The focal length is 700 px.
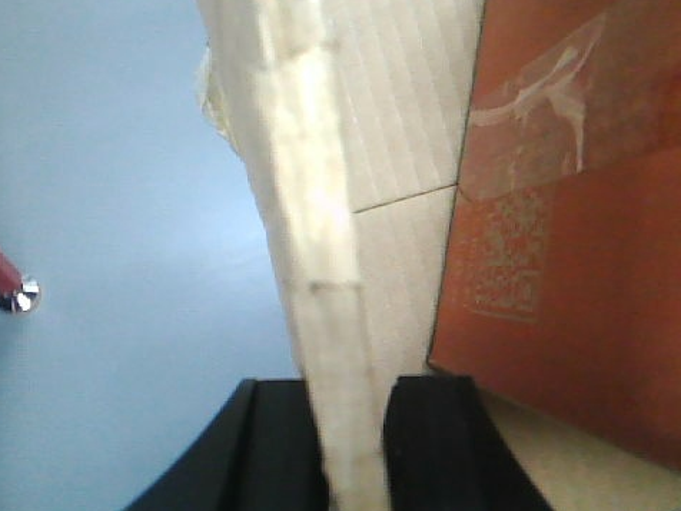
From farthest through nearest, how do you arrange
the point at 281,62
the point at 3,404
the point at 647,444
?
the point at 3,404 → the point at 647,444 → the point at 281,62

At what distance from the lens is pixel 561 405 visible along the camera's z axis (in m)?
0.218

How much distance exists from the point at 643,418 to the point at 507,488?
119 millimetres

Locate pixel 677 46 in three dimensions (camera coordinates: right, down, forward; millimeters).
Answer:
(92, -57, 192)

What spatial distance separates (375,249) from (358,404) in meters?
0.185

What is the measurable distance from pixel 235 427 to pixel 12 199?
1.139 metres

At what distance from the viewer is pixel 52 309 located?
1.101 metres

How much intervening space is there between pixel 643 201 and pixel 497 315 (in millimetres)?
69

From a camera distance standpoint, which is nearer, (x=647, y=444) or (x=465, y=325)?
(x=647, y=444)

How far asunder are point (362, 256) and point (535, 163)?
2.83 inches

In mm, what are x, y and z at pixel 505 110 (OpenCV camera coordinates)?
(59, -52, 252)

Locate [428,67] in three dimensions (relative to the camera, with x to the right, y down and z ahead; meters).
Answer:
(0.035, -0.074, 0.275)

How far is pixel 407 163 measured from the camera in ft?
0.894

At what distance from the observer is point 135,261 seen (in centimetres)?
111.3

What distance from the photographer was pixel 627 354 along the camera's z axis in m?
0.192

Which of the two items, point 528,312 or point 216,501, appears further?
point 528,312

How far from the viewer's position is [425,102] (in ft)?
0.900

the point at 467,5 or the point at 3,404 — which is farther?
the point at 3,404

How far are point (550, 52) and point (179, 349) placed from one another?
37.04 inches

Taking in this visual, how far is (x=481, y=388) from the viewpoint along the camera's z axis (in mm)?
247

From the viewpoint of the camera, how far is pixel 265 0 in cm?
7.7

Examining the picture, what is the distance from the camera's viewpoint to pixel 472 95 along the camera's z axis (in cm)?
27.2

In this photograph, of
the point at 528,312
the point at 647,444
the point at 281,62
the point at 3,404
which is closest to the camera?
the point at 281,62
